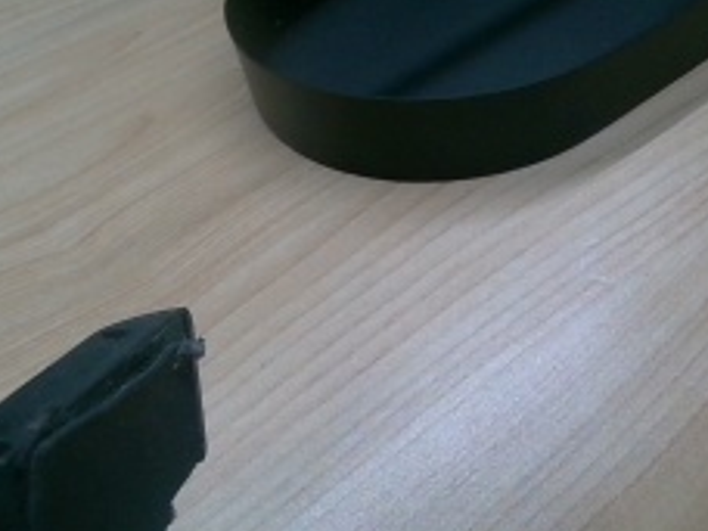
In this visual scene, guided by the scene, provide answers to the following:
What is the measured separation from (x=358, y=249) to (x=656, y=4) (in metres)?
0.160

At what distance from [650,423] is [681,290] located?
4.2cm

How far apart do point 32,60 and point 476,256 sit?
22.2 centimetres

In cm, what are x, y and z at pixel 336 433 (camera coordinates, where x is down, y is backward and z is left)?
(4.1, -16.3, 0.4)

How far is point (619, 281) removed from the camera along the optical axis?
0.175m

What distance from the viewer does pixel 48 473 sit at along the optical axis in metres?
0.064

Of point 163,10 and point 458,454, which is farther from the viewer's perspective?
point 163,10

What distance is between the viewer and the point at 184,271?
208mm

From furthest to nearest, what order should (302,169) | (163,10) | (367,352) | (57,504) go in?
(163,10) > (302,169) > (367,352) > (57,504)

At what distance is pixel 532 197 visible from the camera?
202 mm

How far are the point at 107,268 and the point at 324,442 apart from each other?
0.095 meters

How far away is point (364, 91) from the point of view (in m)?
0.249

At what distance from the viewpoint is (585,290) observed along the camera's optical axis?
6.94 inches

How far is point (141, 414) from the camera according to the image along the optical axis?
0.079 m

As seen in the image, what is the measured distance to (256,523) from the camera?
0.500ft

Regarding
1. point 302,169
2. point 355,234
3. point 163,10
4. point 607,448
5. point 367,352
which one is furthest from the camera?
point 163,10

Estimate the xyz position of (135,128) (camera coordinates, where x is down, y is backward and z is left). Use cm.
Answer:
(-4.9, -26.1, 7.9)

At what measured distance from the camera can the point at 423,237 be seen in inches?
7.86

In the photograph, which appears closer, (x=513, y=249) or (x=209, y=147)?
(x=513, y=249)

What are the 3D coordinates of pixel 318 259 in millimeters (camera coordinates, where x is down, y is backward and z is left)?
(-2, -202, 10)

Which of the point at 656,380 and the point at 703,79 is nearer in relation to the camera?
the point at 656,380

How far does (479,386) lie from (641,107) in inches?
4.72

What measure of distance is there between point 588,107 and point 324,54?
0.110 meters
